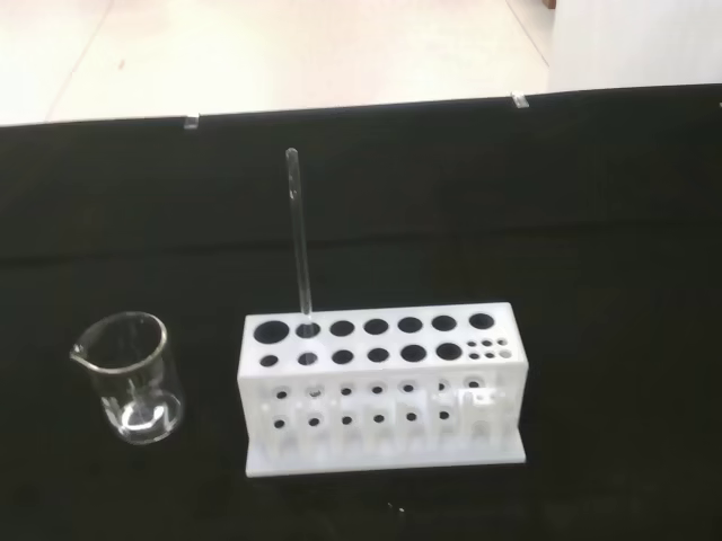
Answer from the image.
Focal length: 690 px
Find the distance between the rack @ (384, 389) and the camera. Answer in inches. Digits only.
21.9
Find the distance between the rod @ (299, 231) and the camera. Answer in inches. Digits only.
20.8
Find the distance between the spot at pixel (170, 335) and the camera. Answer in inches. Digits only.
27.4
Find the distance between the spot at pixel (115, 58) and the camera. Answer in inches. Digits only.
99.2
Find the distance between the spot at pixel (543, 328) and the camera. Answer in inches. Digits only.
27.3
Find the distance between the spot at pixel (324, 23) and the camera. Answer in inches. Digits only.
107.8
